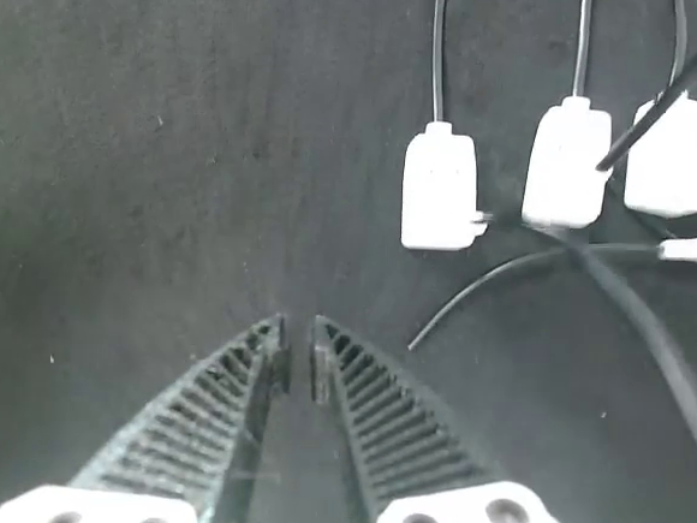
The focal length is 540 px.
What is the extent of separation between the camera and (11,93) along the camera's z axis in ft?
0.856

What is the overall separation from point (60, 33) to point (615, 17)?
269 millimetres

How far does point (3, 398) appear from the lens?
250 millimetres

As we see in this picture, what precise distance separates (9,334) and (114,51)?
144 millimetres

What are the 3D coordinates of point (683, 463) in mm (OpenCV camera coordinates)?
(150, 91, 250)

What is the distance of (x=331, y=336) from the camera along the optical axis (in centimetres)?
13.0

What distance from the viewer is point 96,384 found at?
9.87 inches

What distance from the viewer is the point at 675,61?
264 mm

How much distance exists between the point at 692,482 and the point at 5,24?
389 mm

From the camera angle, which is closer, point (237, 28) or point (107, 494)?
point (107, 494)

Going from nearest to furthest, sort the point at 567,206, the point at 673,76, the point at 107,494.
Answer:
the point at 107,494, the point at 567,206, the point at 673,76

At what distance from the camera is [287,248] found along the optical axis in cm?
25.7

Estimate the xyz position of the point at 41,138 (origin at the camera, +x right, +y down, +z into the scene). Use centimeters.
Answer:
(-14.8, -5.9, 25.9)

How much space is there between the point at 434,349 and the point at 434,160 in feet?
0.282

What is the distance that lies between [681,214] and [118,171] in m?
0.261

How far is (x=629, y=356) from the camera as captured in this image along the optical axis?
10.01 inches

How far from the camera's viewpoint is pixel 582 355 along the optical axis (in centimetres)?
25.4

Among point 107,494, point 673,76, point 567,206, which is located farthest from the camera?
point 673,76

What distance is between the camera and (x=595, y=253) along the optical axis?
25.8 centimetres

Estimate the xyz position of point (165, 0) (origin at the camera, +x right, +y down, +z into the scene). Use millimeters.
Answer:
(-90, -128, 265)

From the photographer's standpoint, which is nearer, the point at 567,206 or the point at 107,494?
the point at 107,494

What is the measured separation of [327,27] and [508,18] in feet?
0.288
